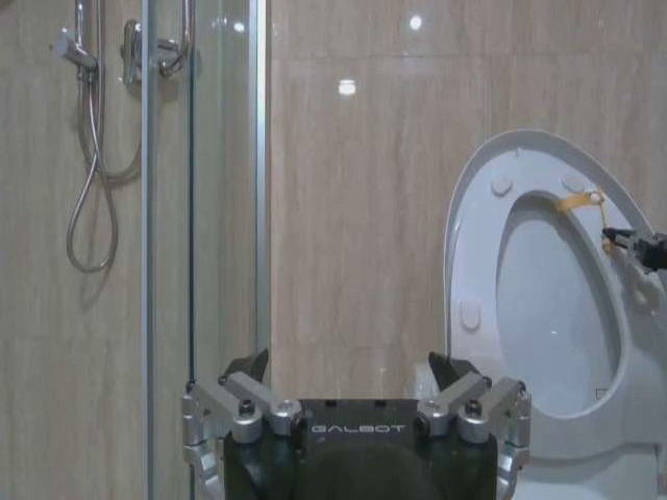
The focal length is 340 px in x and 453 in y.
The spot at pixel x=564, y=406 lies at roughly 56.4 cm from the camera.
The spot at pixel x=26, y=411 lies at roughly 96.2 cm from the camera.
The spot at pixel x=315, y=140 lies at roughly 93.4 cm from the camera.
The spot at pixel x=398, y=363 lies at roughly 88.3 cm from the camera.
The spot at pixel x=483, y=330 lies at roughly 55.8 cm from the camera.
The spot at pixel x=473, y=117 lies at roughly 89.6 cm from the camera.
